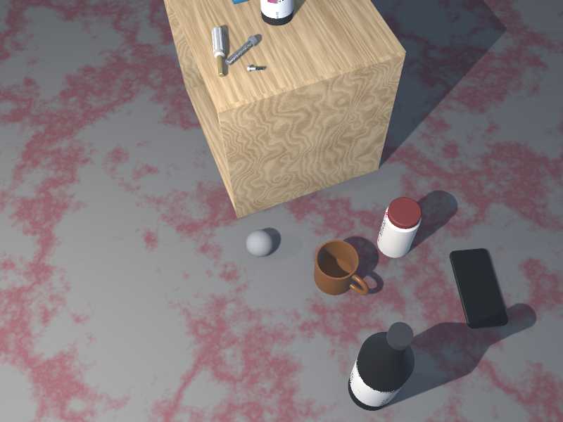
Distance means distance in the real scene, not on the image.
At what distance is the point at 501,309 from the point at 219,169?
60.1 centimetres

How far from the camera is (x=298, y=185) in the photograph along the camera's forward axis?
42.21 inches

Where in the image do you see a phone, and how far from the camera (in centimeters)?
(478, 288), 100.1 centimeters

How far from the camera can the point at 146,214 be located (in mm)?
1100

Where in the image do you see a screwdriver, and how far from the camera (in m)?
(219, 48), 0.850 m

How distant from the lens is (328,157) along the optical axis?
1.03m

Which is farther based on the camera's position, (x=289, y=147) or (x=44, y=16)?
(x=44, y=16)

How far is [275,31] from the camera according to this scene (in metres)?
0.89

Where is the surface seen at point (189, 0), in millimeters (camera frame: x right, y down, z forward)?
(-154, -355, 930)

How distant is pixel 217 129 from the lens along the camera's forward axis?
1190mm

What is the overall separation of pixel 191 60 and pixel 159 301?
0.52 metres

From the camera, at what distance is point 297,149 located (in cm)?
96.8

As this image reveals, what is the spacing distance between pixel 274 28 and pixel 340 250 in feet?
1.31

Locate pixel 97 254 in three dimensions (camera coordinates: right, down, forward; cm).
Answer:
(-35.2, 8.4, 105.8)

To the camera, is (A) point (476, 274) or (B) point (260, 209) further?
(B) point (260, 209)

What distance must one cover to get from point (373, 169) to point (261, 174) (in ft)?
0.88

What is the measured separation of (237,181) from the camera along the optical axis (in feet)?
3.22

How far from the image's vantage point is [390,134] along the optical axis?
1184mm

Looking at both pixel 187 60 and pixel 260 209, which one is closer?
pixel 260 209
